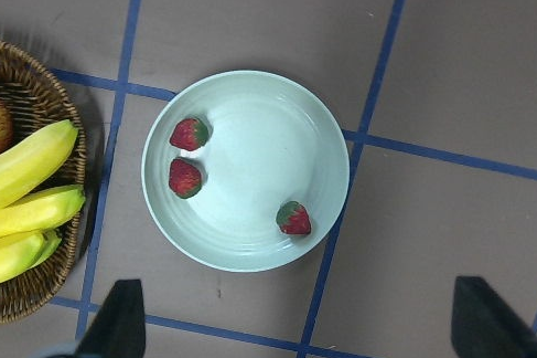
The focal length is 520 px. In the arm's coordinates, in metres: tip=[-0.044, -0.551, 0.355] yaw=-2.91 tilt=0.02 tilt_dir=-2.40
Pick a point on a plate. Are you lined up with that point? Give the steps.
Plate: at (275, 149)
Going straight down, the gripper lands at: (273, 133)
Error right in the picture ≈ 0.001 m
Error up in the picture ≈ -0.017 m
Picture right, in the arm's axes = (cos(yaw), sin(yaw)) = (cos(-2.91), sin(-2.91)) = (-0.973, -0.230)
Picture up, in the arm's axes = (-sin(yaw), cos(yaw)) = (0.230, -0.973)
Move = error right × picture right + error up × picture up = 0.001 × (-0.973, -0.230) + (-0.017) × (0.230, -0.973) = (-0.005, 0.016) m
Target = tip + move = (-0.044, -0.551) + (-0.005, 0.016) = (-0.049, -0.535) m
Distance to move = √((-0.005)² + 0.016²) = 0.017 m
Lined up (within 0.02 m)? 0.017 < 0.02, so yes
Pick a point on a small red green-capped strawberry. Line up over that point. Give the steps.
Small red green-capped strawberry: at (291, 218)
Going straight down, the gripper lands at: (273, 133)
Error right in the picture ≈ 0.016 m
Error up in the picture ≈ -0.079 m
Picture right, in the arm's axes = (cos(yaw), sin(yaw)) = (cos(-2.91), sin(-2.91)) = (-0.973, -0.230)
Picture up, in the arm's axes = (-sin(yaw), cos(yaw)) = (0.230, -0.973)
Move = error right × picture right + error up × picture up = 0.016 × (-0.973, -0.230) + (-0.079) × (0.230, -0.973) = (-0.034, 0.073) m
Target = tip + move = (-0.044, -0.551) + (-0.034, 0.073) = (-0.078, -0.478) m
Distance to move = √((-0.034)² + 0.073²) = 0.081 m
Already lined up (within 0.02 m)? 0.081 ≥ 0.02, so no
